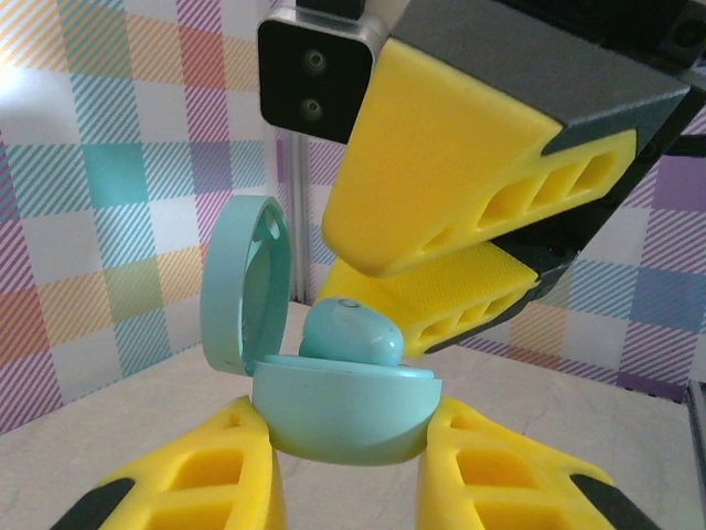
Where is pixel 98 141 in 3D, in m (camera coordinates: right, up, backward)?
(-0.345, 0.173, -0.597)

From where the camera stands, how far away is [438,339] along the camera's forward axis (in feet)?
0.372

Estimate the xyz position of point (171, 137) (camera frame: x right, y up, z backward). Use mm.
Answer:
(-282, 207, -693)

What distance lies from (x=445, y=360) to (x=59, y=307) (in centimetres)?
57.2

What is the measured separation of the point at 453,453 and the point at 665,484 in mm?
537

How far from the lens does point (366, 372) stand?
0.073 metres

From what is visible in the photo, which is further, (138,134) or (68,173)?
(138,134)

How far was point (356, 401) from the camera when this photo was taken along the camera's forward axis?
7.2 cm

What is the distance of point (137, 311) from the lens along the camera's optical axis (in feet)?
2.238

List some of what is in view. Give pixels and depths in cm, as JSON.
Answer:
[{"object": "lid", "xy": [237, 282], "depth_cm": 7.8}, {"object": "earbud", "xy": [351, 332], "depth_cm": 8.4}, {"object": "case", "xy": [348, 414], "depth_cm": 7.2}]

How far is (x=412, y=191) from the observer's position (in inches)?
2.80

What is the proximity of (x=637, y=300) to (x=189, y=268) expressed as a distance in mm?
730

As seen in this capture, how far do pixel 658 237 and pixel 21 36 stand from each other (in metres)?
0.879

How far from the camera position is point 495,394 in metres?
0.610

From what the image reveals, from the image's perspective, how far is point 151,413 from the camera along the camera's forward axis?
0.567 m

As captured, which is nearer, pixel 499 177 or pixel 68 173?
pixel 499 177

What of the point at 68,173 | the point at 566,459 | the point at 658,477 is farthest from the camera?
the point at 68,173

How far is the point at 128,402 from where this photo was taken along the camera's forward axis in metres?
0.592
